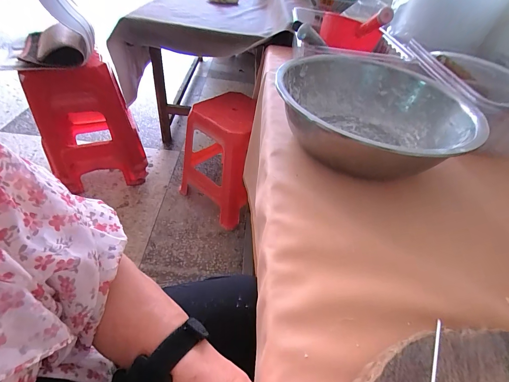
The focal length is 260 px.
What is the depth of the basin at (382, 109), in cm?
48.3
